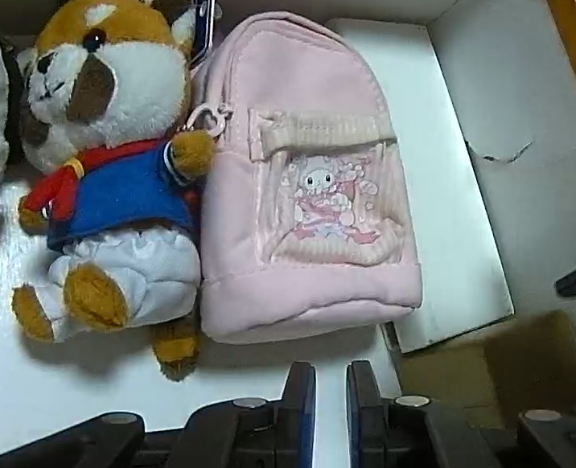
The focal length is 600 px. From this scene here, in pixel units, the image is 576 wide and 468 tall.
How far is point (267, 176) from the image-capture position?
18.7 cm

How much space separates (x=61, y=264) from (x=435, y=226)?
15.5cm

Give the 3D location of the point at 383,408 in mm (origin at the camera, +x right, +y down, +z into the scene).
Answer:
(18, 33, 109)

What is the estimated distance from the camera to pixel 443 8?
10.64 inches

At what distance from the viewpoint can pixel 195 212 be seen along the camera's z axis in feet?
0.613

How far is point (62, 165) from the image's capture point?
0.178m

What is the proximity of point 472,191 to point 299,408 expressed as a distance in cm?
18.4

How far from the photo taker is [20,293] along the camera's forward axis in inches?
6.47

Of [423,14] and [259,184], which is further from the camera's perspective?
[423,14]

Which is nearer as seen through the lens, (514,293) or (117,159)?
(117,159)

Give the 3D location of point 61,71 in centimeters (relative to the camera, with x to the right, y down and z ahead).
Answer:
(-6.8, -4.8, 16.4)

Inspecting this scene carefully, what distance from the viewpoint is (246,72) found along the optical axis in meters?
0.194

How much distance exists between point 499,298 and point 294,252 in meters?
0.118

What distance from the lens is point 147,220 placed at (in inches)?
6.83

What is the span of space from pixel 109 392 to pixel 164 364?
23 mm

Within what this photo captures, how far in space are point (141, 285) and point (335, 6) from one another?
0.507ft

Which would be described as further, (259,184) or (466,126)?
(466,126)

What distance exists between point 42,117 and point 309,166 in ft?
0.289

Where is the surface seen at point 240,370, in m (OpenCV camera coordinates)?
(-0.018, 0.051, 0.221)

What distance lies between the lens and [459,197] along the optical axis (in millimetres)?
263

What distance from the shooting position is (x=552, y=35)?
0.226 m
